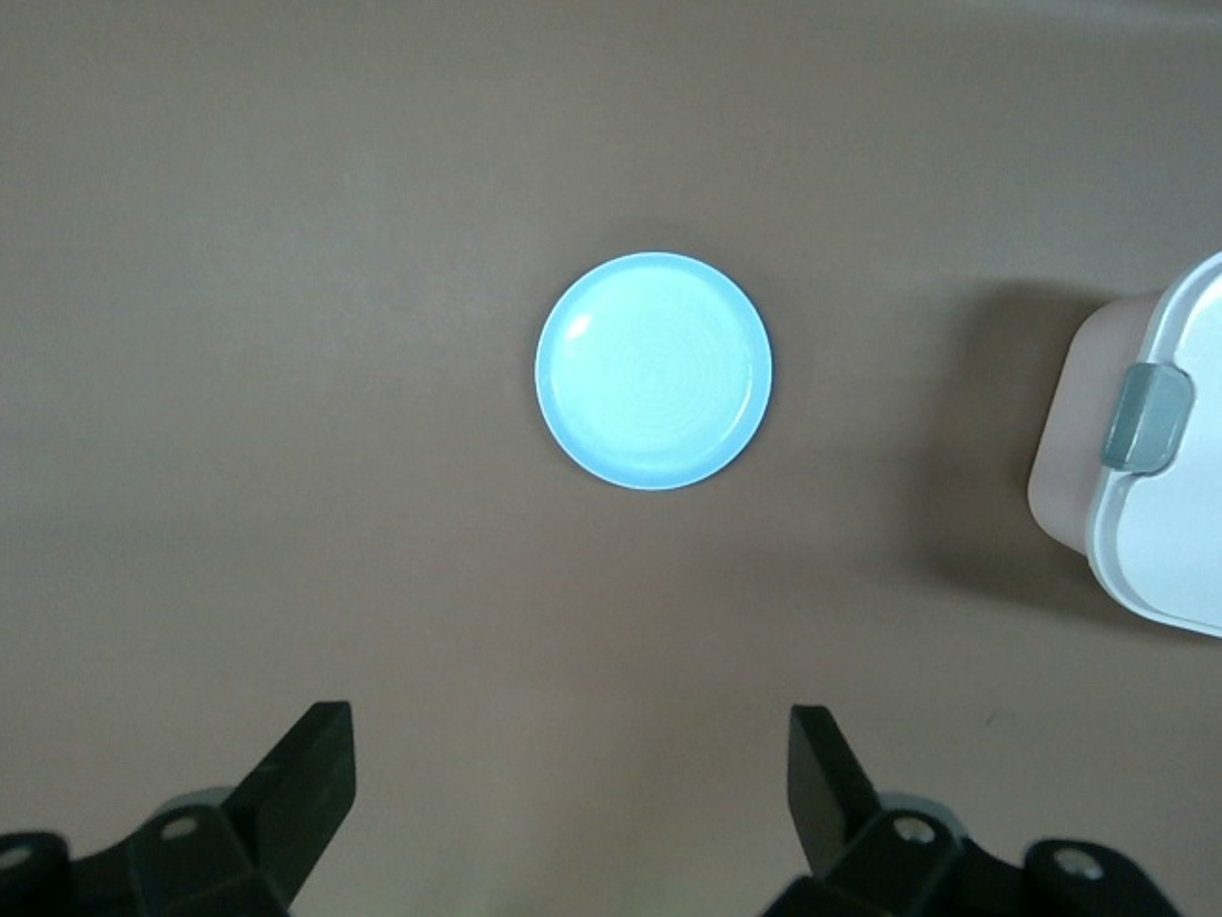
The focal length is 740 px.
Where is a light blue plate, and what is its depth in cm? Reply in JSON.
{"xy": [655, 354], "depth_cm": 59.1}
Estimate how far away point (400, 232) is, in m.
0.59
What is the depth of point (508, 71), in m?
0.57
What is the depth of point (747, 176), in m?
0.58
